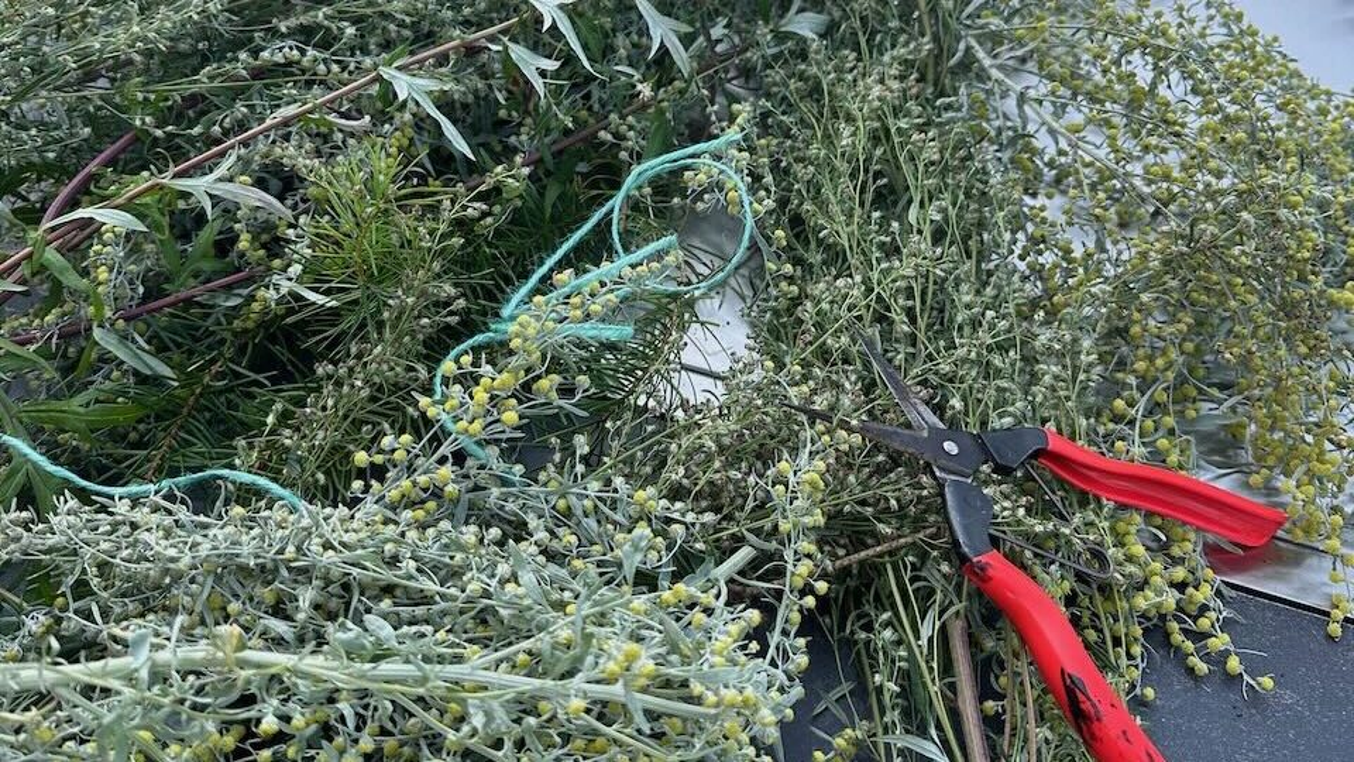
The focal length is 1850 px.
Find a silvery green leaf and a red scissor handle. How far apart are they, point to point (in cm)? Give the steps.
Silvery green leaf: pixel (229, 194), depth ≈ 68.1 cm
Red scissor handle: pixel (1161, 491), depth ≈ 70.6 cm
Offset in the image plane ≈ 36.6 cm
Depth offset = 70.6 - 68.1 = 2.5 cm
Total distance = √(offset in the image plane² + depth offset²) = √(36.6² + 2.5²) = 36.7 cm
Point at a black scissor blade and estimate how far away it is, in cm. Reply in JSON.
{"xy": [916, 442], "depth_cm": 69.2}
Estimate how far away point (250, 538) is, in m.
0.601
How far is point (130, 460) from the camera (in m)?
0.703
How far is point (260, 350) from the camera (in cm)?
74.5
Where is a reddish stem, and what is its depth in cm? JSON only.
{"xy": [140, 309], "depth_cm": 71.0}
